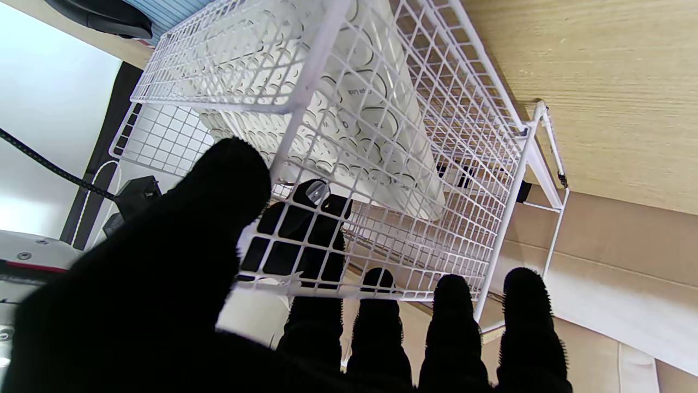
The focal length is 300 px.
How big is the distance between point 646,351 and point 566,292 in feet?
0.30

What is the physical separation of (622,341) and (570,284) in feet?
0.25

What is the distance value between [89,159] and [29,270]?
2.157 ft

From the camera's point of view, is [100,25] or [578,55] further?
[100,25]

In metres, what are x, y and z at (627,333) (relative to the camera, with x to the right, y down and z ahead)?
(0.304, 0.151, 0.327)

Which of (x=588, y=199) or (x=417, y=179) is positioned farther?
(x=588, y=199)

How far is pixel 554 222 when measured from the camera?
0.39 metres

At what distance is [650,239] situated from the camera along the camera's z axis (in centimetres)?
32.7

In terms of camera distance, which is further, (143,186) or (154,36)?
(154,36)

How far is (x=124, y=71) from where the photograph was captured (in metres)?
0.67

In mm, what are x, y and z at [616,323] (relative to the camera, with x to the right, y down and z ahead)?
(296, 142, 333)

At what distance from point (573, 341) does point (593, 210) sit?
0.529 ft

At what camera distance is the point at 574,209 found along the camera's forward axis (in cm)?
37.7

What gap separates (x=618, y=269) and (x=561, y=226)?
73mm

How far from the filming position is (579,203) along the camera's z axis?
14.75 inches

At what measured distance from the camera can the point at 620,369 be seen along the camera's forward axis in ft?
1.08

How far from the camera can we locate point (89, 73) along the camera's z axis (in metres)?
0.63

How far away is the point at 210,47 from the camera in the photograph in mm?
187

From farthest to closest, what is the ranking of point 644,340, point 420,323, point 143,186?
point 420,323 > point 644,340 > point 143,186

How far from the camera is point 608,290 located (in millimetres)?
340

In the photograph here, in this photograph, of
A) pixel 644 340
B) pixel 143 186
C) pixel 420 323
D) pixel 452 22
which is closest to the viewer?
pixel 452 22

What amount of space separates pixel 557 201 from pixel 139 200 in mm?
427

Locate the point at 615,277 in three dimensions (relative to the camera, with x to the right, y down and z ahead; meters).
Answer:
(0.299, 0.090, 0.339)
